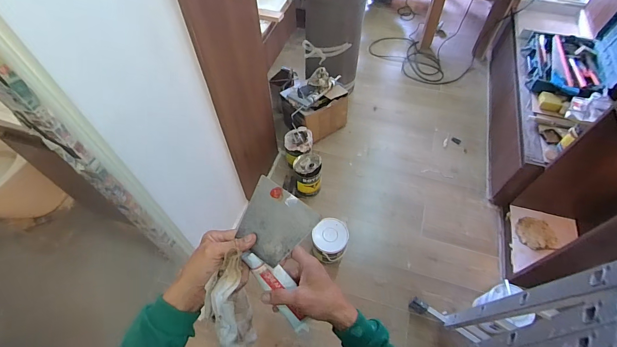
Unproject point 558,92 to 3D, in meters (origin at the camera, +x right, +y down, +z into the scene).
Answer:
(1.220, -0.397, 1.548)

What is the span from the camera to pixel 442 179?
181.2 centimetres

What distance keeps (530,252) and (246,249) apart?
1704 mm

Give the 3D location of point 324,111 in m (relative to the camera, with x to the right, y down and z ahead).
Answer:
(0.097, -0.369, 1.892)

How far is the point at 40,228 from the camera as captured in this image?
1.705 m

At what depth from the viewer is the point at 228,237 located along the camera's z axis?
453mm

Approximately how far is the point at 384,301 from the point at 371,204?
51.3 cm

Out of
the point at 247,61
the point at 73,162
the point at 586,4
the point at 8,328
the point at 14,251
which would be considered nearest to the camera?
the point at 73,162

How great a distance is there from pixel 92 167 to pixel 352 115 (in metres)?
1.729

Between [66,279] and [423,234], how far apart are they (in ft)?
5.995

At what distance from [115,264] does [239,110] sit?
103.6 centimetres

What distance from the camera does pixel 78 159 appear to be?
2.424 feet

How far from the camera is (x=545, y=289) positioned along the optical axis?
792mm

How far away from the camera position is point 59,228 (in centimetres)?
171.4

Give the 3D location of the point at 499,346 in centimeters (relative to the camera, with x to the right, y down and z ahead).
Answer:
(49.7, 45.2, 82.5)

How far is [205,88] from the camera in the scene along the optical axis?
3.570 feet

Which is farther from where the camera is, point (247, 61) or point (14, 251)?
point (14, 251)

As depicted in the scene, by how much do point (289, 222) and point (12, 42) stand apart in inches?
22.34

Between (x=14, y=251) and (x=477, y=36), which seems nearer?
(x=14, y=251)

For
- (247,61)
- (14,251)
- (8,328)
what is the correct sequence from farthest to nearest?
1. (14,251)
2. (8,328)
3. (247,61)

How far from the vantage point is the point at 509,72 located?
1.918m

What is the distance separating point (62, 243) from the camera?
1.662 m
